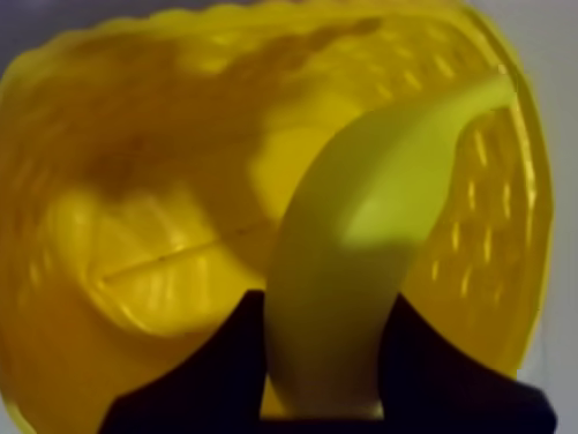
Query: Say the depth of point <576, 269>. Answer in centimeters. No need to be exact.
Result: 35
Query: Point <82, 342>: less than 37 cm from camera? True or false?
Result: True
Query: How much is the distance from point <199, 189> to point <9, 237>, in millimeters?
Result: 112
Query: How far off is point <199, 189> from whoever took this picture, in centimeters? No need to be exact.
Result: 22
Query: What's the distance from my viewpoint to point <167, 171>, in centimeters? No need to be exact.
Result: 21
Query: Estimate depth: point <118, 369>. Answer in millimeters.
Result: 201
